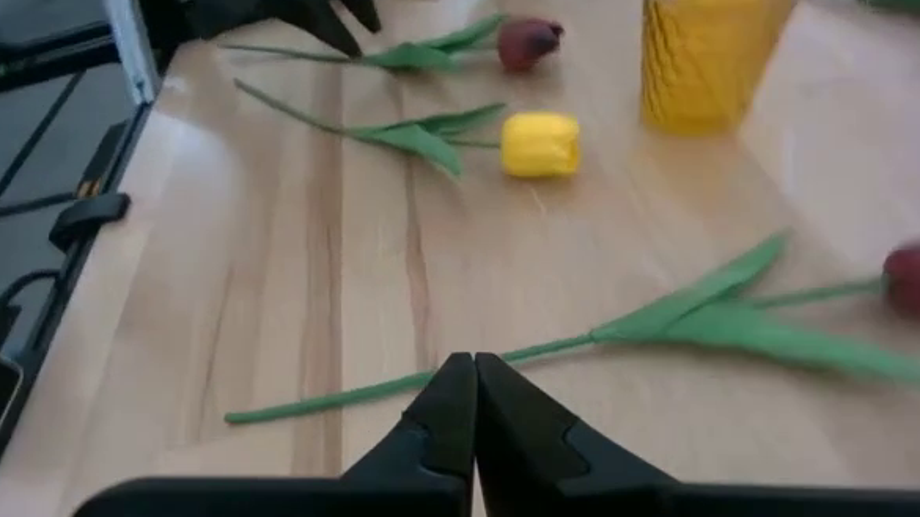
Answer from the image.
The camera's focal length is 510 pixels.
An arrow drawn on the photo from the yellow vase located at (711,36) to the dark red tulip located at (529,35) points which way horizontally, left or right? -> left
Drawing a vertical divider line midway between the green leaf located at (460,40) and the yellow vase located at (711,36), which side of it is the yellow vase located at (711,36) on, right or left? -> right
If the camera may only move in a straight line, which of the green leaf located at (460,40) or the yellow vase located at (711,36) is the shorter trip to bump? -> the yellow vase
